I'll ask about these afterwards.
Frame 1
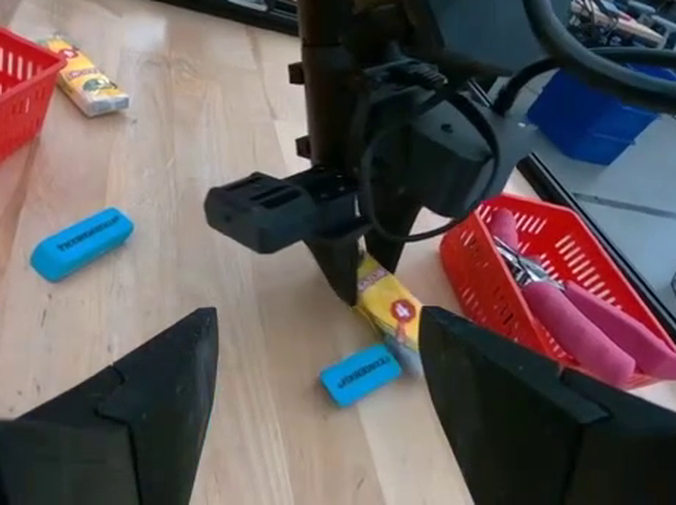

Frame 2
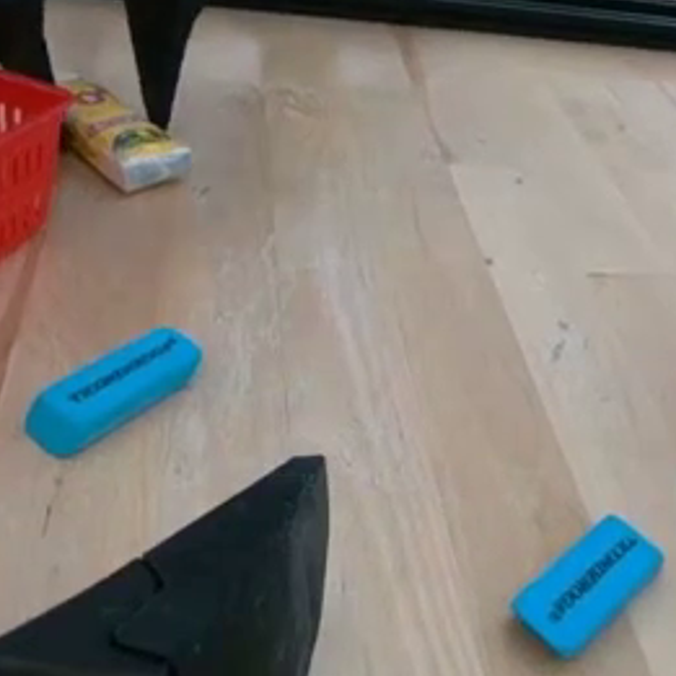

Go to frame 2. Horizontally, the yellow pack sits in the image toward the left.
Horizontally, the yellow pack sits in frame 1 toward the left.
